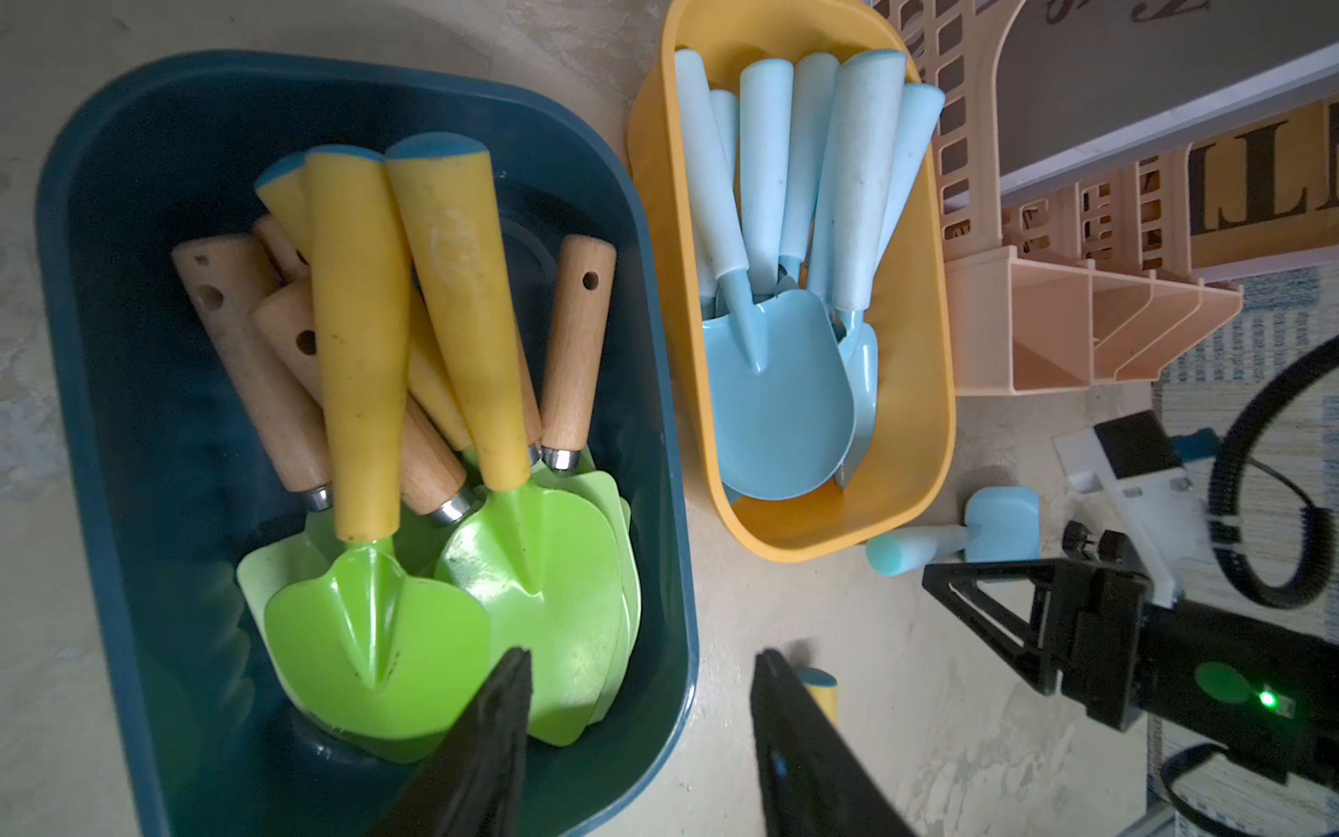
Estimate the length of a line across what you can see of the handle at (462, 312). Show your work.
Physical span ≈ 2.1 cm
Endpoints: (432, 321), (510, 299)
Span in pixels = √((510 - 432)² + (321 - 299)²) = 81 px
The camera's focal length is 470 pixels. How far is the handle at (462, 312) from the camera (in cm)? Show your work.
Distance from the camera = focal length × physical span / span in pixels = 470 × 2.1 / 81 = 12.2 cm
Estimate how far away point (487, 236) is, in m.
0.12
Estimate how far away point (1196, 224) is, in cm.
32.8
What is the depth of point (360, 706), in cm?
15.7
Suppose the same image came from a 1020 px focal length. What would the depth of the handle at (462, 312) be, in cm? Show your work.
Distance from the camera = focal length × physical span / span in pixels = 1020 × 2.1 / 81 = 26.4 cm
